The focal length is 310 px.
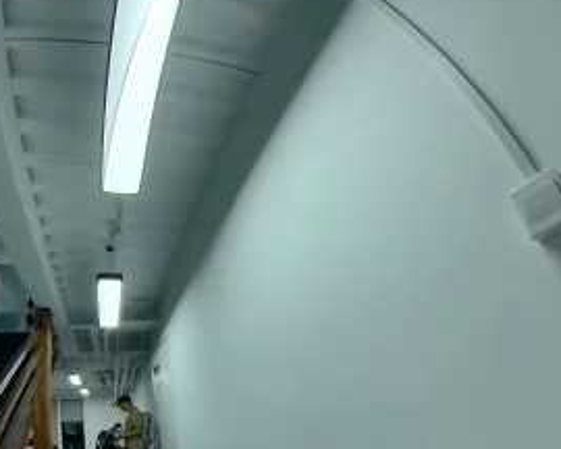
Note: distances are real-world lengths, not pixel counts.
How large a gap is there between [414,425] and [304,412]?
0.450 metres

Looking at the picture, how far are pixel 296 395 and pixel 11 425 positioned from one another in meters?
1.869

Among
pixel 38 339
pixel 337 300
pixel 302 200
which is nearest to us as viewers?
pixel 337 300

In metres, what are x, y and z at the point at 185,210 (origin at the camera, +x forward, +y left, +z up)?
(2.312, 0.694, 0.120)

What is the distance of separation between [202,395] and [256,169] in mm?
1509

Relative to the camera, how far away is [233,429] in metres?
1.373

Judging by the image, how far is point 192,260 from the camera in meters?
2.285

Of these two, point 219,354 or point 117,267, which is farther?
point 117,267

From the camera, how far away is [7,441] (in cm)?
109.7

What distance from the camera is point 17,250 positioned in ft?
5.657

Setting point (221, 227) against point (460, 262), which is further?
point (221, 227)

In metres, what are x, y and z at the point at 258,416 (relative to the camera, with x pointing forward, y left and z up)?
(1.189, 0.068, -0.827)

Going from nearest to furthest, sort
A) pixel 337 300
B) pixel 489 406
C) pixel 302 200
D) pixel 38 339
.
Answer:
1. pixel 489 406
2. pixel 337 300
3. pixel 302 200
4. pixel 38 339

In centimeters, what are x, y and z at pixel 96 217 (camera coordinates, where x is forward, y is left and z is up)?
(206.6, 131.2, 11.5)

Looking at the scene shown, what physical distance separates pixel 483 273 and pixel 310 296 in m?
0.561

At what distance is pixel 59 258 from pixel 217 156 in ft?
5.509

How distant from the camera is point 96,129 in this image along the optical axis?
5.065ft

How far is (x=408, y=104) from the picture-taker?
79.1 cm

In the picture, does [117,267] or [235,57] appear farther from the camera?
[117,267]

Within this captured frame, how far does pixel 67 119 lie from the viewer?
56.18 inches

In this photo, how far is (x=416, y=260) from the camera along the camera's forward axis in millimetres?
715

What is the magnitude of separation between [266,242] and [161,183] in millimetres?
1050

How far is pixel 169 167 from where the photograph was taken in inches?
75.91
